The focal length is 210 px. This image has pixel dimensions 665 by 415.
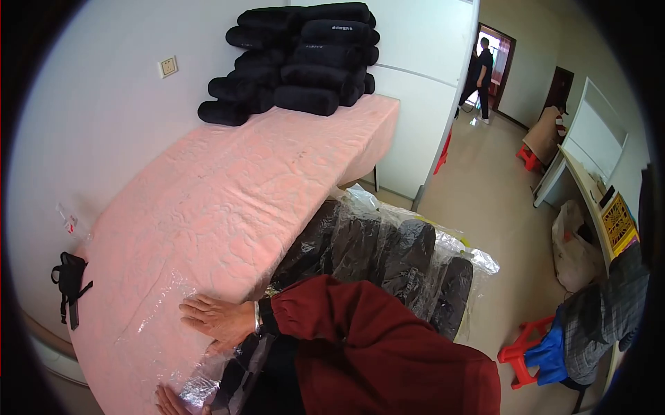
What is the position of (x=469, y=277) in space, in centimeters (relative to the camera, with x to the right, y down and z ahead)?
(42.7, 18.8, 53.6)

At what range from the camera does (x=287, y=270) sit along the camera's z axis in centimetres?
48.2

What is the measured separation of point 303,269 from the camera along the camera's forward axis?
52.7 centimetres

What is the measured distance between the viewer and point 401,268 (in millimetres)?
479

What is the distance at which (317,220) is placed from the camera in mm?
603

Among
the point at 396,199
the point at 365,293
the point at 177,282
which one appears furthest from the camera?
the point at 396,199

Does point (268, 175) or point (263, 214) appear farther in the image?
point (268, 175)

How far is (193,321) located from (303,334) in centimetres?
21.3

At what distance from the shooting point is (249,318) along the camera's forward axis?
300 millimetres

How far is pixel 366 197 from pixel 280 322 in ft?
1.621

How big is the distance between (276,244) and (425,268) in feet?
1.219

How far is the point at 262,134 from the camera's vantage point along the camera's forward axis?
718mm

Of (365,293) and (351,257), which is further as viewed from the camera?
(351,257)

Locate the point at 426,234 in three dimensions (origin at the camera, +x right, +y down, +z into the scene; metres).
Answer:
(0.263, 0.048, 0.547)

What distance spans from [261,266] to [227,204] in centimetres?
21.1

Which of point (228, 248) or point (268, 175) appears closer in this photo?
point (228, 248)

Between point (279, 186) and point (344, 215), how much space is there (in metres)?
0.207

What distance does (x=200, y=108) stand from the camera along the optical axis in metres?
0.754

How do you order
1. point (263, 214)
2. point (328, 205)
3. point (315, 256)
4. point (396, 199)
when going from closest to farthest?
point (263, 214), point (315, 256), point (328, 205), point (396, 199)

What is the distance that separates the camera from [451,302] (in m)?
0.484

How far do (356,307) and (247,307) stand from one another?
182mm

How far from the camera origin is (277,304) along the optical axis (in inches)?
12.51

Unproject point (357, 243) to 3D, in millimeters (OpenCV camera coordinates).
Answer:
(67, 67, 539)
